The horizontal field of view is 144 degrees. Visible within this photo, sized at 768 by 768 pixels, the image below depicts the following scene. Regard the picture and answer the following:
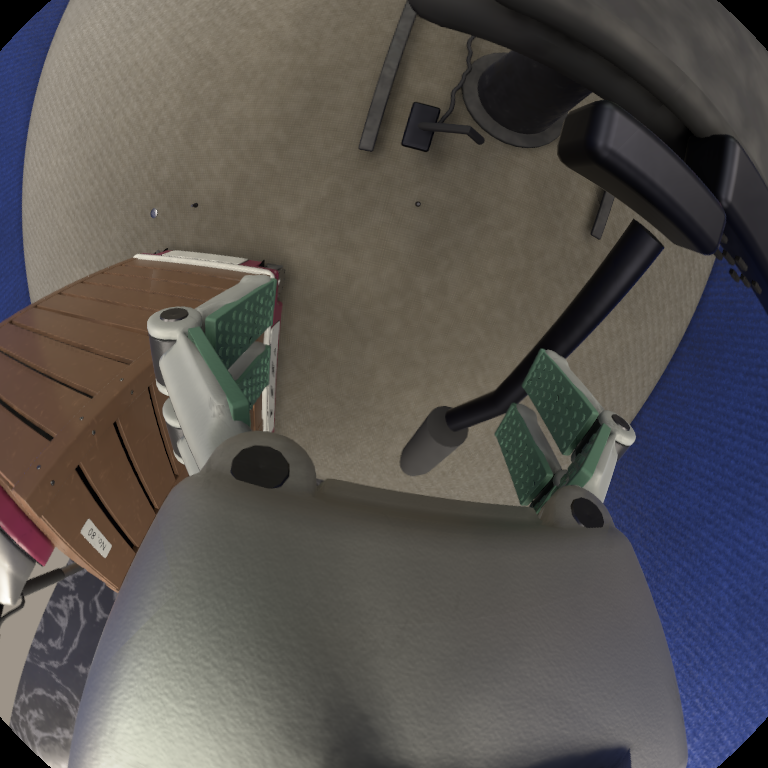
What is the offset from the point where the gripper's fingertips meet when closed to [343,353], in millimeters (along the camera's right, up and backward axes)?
(-140, 92, -868)

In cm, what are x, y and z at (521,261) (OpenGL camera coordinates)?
(40.9, 36.4, -79.9)

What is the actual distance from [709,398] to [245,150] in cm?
179.5

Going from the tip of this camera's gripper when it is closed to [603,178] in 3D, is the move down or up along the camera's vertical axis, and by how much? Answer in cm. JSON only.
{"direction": "up", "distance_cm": 7.1}

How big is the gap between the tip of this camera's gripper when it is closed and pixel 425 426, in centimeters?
11.8

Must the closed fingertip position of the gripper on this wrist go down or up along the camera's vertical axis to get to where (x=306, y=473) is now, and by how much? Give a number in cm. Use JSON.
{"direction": "down", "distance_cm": 2.1}

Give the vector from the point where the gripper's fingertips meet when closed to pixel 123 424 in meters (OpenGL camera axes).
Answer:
(-0.327, -0.058, -0.149)

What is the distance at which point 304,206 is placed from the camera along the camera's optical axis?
2.442ft

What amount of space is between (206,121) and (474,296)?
39.93 inches

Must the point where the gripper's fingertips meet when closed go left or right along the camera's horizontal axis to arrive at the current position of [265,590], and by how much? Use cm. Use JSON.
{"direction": "left", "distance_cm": 1.9}

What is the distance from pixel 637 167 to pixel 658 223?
4.1 cm

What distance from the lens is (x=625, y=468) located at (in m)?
1.076

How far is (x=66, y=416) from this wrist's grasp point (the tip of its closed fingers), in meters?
0.367

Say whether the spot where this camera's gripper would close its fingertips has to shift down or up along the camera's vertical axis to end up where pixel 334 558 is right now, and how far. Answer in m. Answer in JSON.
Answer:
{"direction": "down", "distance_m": 0.027}

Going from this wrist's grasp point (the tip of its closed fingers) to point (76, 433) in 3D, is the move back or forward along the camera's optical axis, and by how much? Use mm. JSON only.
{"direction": "forward", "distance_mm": 67}

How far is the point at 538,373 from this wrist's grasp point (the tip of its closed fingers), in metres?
0.059

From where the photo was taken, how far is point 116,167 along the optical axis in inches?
23.60

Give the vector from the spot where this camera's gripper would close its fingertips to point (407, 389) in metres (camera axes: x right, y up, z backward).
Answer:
(0.074, -0.027, -0.934)

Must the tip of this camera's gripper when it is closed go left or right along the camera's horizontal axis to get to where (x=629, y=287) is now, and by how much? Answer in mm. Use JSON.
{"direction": "right", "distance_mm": 98}

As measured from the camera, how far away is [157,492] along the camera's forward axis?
1.211 feet
